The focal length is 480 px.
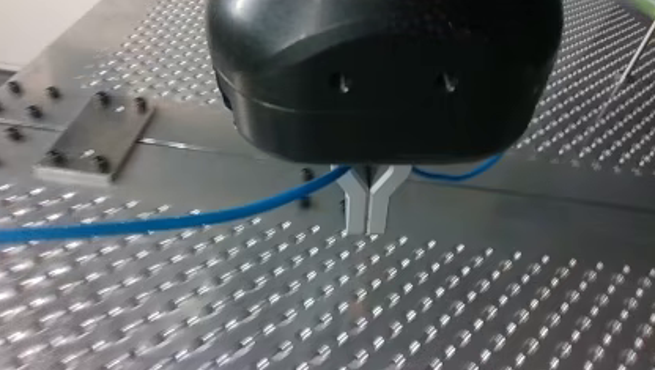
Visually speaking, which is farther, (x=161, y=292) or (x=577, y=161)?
(x=577, y=161)

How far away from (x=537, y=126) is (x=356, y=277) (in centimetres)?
28.3

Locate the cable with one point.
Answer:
(189, 222)

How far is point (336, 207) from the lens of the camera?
33.7 cm

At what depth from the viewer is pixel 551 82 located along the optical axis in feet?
1.82

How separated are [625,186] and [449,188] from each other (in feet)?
0.54

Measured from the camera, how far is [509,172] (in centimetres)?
40.3

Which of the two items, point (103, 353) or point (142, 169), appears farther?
point (142, 169)

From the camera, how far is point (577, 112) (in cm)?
50.6

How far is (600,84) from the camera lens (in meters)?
0.57

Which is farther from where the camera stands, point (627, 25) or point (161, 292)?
point (627, 25)

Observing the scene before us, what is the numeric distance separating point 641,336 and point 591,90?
354 mm

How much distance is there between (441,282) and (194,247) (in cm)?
15.4

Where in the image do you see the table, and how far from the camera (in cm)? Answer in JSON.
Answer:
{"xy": [229, 310], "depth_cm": 25.9}

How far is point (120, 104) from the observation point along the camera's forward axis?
1.274ft

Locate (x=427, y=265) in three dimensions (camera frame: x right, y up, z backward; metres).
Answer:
(0.064, -0.052, -0.307)

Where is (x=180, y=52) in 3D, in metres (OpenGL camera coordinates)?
(-0.146, 0.131, -0.481)

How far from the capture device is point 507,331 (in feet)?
0.90

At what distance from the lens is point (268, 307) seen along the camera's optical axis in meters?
0.26
